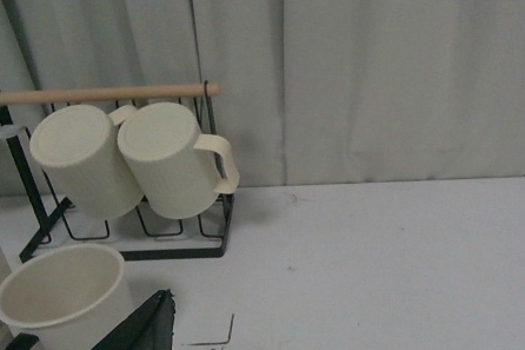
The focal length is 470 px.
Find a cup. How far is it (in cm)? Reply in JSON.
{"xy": [170, 157], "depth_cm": 41.7}
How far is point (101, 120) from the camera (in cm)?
43.7
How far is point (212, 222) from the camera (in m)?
0.566
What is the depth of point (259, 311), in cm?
45.3
